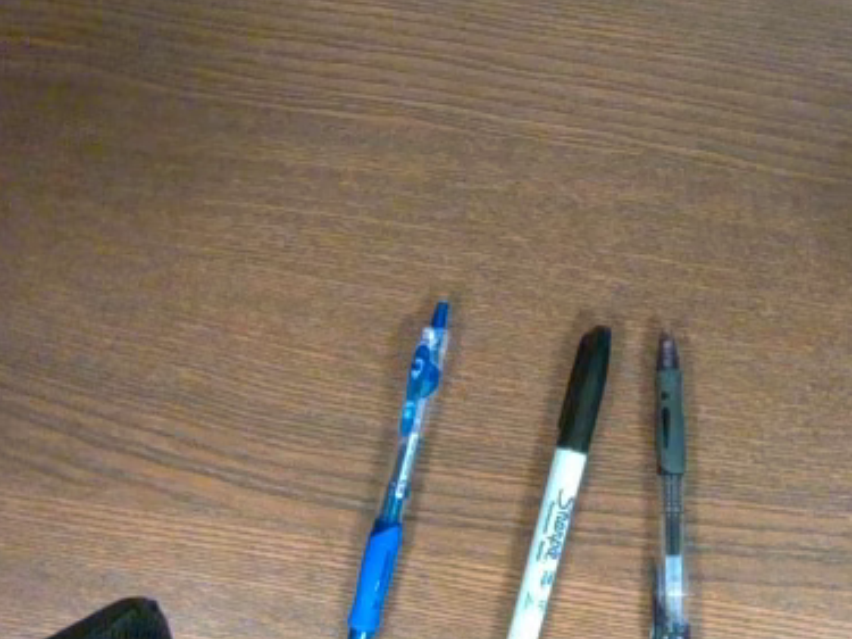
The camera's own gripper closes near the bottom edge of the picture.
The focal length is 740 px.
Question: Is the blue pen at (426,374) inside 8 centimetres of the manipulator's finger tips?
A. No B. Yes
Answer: A.

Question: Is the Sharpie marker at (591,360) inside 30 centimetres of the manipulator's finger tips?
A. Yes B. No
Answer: A.

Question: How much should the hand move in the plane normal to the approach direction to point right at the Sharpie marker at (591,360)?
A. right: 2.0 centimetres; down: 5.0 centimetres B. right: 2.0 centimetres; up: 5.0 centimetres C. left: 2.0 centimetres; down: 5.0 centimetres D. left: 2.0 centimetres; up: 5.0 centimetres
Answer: A.

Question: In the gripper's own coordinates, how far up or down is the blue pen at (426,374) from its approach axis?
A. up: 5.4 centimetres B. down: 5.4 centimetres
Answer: B.

